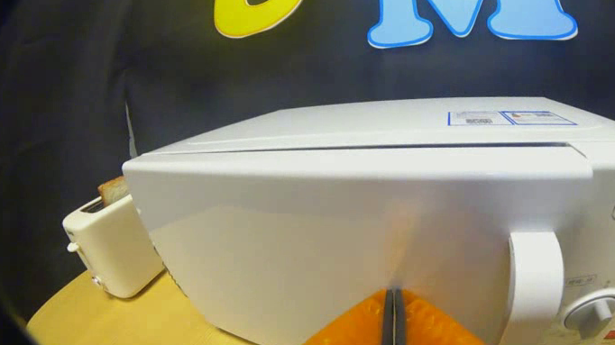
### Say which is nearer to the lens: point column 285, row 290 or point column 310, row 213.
point column 310, row 213

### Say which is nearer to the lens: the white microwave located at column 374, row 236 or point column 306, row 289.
white microwave located at column 374, row 236

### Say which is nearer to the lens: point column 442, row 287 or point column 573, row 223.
point column 573, row 223

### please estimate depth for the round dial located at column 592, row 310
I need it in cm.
8.6

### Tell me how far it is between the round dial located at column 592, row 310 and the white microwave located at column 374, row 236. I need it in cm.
13.8

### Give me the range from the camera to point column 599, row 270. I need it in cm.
8.2

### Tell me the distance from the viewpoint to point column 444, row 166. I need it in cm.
9.8

